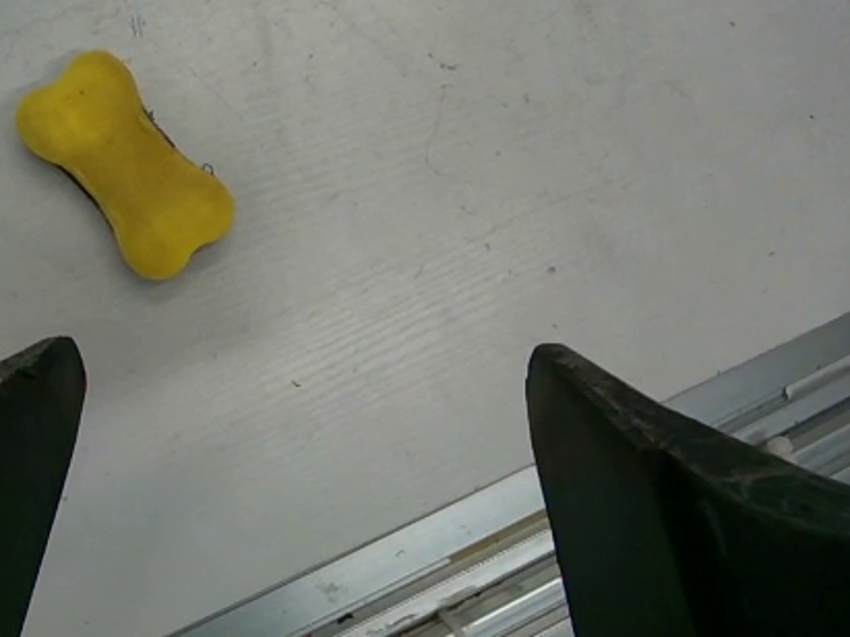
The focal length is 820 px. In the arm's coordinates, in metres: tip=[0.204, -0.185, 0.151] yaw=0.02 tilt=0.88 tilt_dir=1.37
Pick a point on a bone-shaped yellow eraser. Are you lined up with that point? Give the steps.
Bone-shaped yellow eraser: pixel (125, 164)
Going straight down, the gripper lands at: (214, 304)
Offset right in the picture ≈ -0.031 m
Offset up in the picture ≈ 0.047 m
Picture right, in the arm's axes = (cos(yaw), sin(yaw)) = (cos(0.02), sin(0.02)) = (1.000, 0.020)
Picture up, in the arm's axes = (-sin(yaw), cos(yaw)) = (-0.020, 1.000)
Move = offset right × picture right + offset up × picture up = -0.031 × (1.000, 0.020) + 0.047 × (-0.020, 1.000) = (-0.032, 0.046) m
Target = tip + move = (0.204, -0.185) + (-0.032, 0.046) = (0.172, -0.139) m
Distance to move = √((-0.032)² + 0.046²) = 0.056 m
Lined up (within 0.02 m)? 0.056 ≥ 0.02, so no
